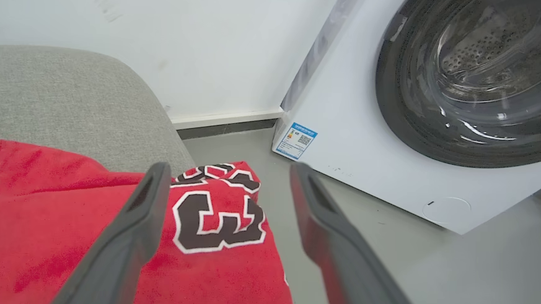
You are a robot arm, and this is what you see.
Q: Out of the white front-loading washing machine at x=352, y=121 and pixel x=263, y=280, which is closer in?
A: pixel x=263, y=280
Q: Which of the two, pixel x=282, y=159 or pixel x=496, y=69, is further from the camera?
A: pixel x=282, y=159
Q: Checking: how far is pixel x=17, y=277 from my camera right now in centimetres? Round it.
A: roughly 12 centimetres
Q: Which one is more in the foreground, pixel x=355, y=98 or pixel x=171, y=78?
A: pixel x=171, y=78
